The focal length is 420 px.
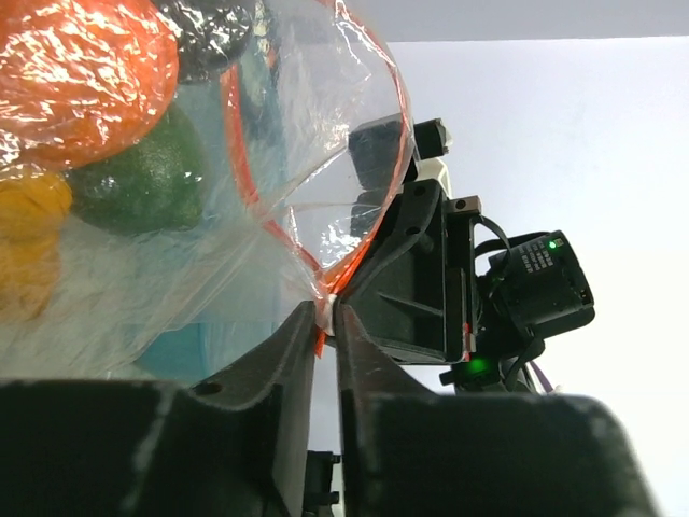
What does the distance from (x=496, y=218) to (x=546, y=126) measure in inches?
8.04

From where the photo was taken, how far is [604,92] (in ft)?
2.662

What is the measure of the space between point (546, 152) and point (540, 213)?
0.396ft

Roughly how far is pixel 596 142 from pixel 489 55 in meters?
0.271

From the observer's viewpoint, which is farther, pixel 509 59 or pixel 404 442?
pixel 509 59

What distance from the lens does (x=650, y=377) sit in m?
0.794

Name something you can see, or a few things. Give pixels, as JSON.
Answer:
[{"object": "zipper", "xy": [401, 151]}]

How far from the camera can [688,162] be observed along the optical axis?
798mm

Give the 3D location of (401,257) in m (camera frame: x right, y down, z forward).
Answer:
(0.029, -0.002, 0.213)

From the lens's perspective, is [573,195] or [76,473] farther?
[573,195]

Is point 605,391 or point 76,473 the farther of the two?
point 605,391

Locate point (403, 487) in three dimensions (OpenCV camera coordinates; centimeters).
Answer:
(0.4, 1.6, 2.9)

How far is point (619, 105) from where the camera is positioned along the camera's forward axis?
0.809m

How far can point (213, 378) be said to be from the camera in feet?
0.264

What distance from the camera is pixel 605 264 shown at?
803 mm

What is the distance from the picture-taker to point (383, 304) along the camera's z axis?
19.0cm

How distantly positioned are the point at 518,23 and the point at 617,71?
0.221m

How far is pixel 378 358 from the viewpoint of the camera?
94 millimetres
